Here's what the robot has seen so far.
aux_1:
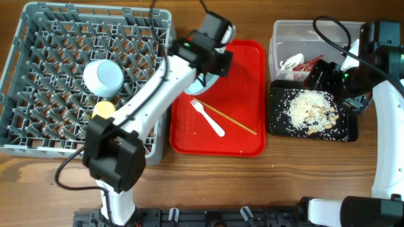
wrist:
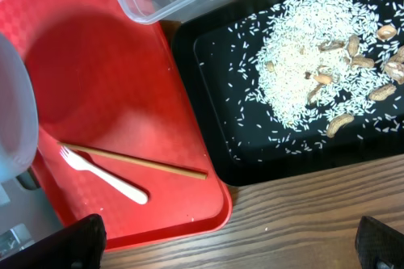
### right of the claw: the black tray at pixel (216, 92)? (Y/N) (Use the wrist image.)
N.

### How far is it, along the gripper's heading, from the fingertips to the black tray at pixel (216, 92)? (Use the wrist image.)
23.4 cm.

